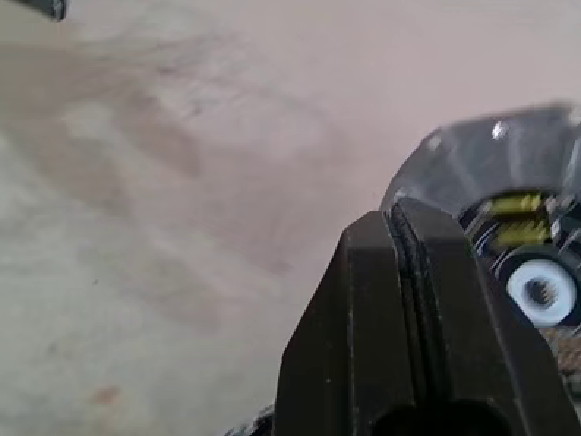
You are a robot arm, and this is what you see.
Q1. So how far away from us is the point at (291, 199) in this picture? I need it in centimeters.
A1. 25 cm

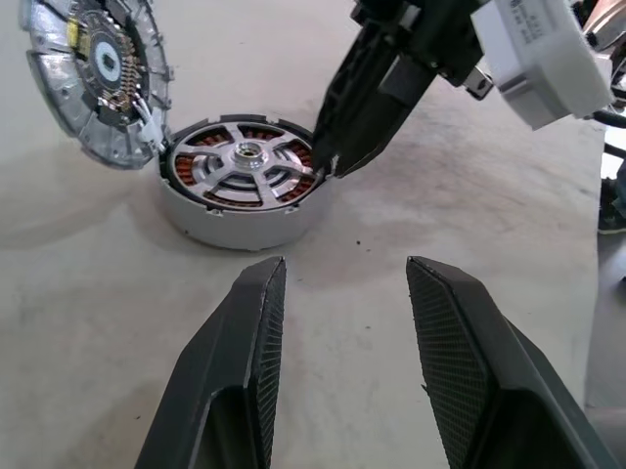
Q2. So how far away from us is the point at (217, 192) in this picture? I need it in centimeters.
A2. 17 cm

